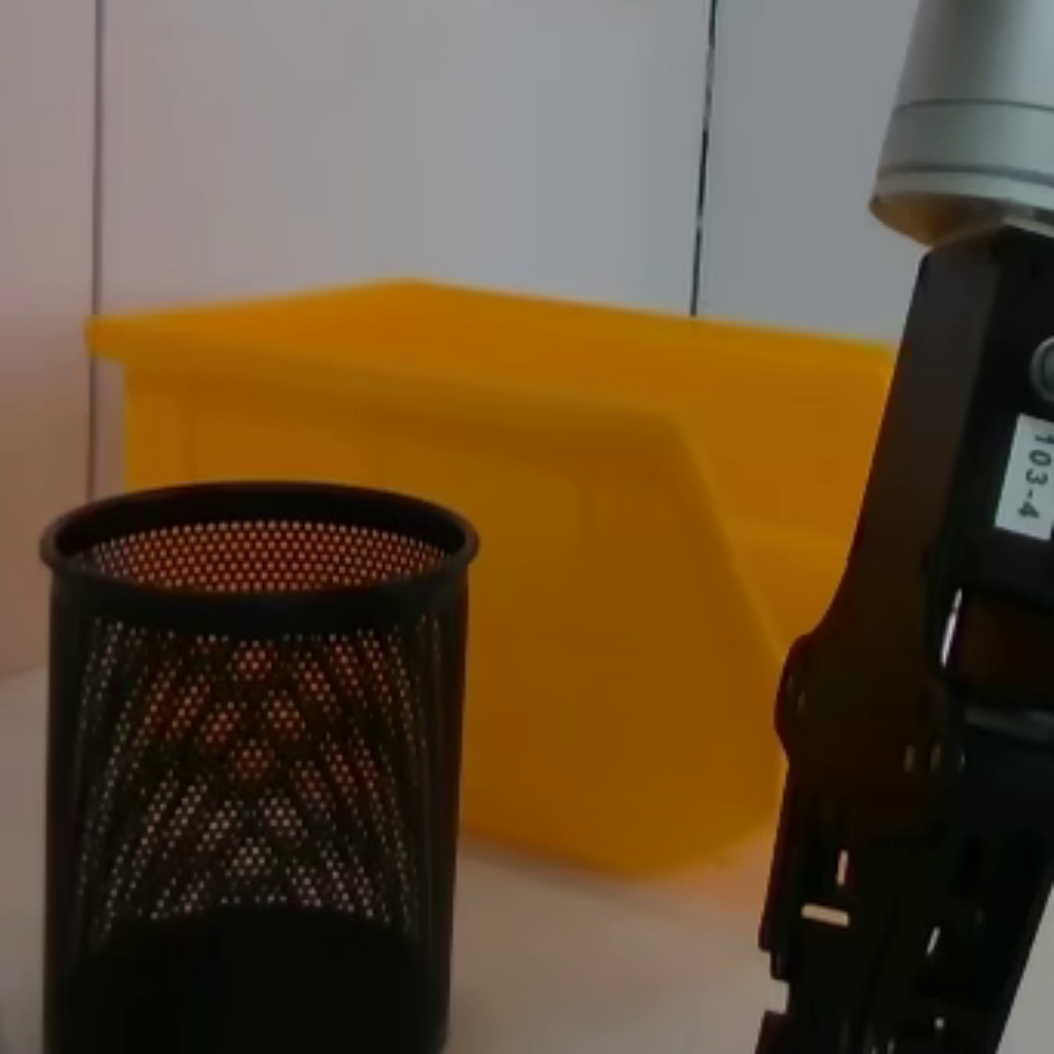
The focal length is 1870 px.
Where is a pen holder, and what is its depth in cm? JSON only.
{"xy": [257, 781], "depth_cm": 33.9}
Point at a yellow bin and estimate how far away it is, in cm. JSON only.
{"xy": [559, 497], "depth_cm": 44.7}
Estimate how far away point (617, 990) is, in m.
0.411
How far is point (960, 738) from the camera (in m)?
0.289
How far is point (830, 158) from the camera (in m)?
0.905
